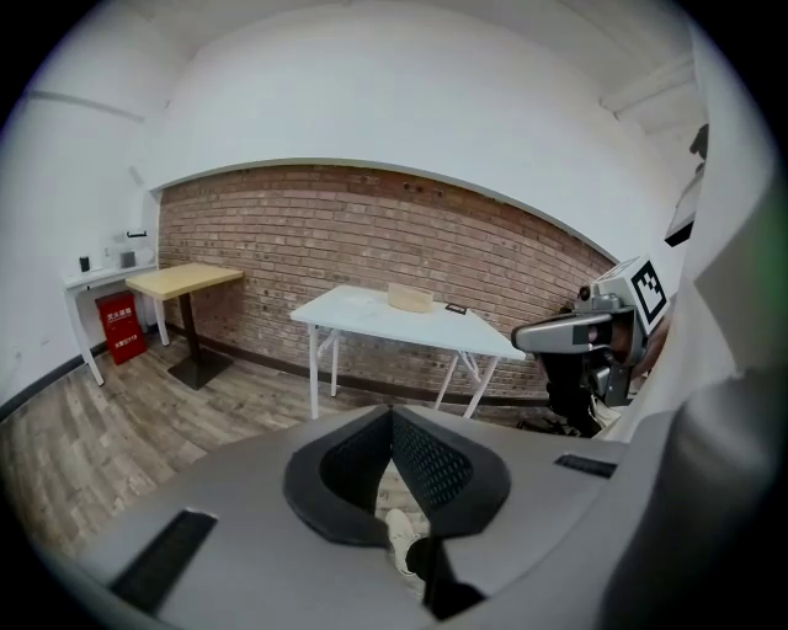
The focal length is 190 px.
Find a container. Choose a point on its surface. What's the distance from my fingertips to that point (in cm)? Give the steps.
Where the fingertips would meet: pixel (405, 400), depth ≈ 11.0 cm
Container: pixel (410, 298), depth ≈ 79.5 cm
Ahead = object depth − fingertip depth = 79.5 − 11.0 = 68.5 cm
Right of the fingertips ≈ 6.7 cm
Down from the fingertips ≈ -12.8 cm
Distance = √(ahead² + right² + down²) = √(68.5² + 6.7² + (-12.8)²) = 70.0 cm
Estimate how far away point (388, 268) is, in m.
1.083
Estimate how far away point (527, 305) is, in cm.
113.3
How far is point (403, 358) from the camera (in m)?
1.290
